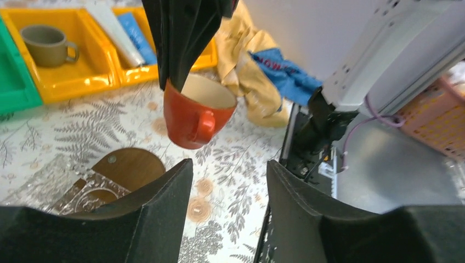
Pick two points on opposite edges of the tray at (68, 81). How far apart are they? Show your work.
True size ≈ 13.1 cm
Edges: (26, 65), (95, 31)
Size in the image = √((95 - 26)² + (65 - 31)²) = 77 px
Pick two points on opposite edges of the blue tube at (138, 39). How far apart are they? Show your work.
True size ≈ 13.1 cm
Edges: (123, 14), (153, 64)
Size in the image = √((153 - 123)² + (64 - 14)²) = 58 px
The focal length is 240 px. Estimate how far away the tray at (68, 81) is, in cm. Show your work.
Distance from the camera = focal length · true size / size in the image = 240 · 13.1 / 77 = 40.8 cm
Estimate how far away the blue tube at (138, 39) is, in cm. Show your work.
Distance from the camera = focal length · true size / size in the image = 240 · 13.1 / 58 = 54.2 cm
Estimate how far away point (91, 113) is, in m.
0.42
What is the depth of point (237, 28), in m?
0.62
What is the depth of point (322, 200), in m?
0.08
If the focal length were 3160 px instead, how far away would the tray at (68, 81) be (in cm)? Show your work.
Distance from the camera = focal length · true size / size in the image = 3160 · 13.1 / 77 = 537.6 cm
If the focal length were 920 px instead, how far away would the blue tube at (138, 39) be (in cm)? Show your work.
Distance from the camera = focal length · true size / size in the image = 920 · 13.1 / 58 = 207.8 cm
